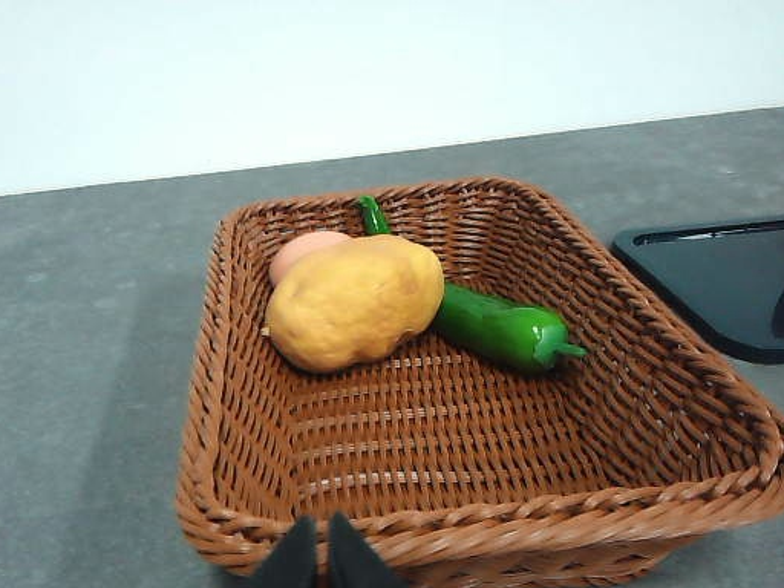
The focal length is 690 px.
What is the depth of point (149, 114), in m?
0.660
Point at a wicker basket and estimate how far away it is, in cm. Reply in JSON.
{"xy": [680, 443], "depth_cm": 25.2}
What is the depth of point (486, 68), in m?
0.682
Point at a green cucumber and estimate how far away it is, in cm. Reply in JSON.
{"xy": [496, 326], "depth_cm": 33.4}
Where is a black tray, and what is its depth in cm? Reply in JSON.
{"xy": [725, 285], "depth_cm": 42.1}
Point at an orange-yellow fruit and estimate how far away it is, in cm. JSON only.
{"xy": [354, 300], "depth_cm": 32.8}
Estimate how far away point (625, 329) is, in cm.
29.4
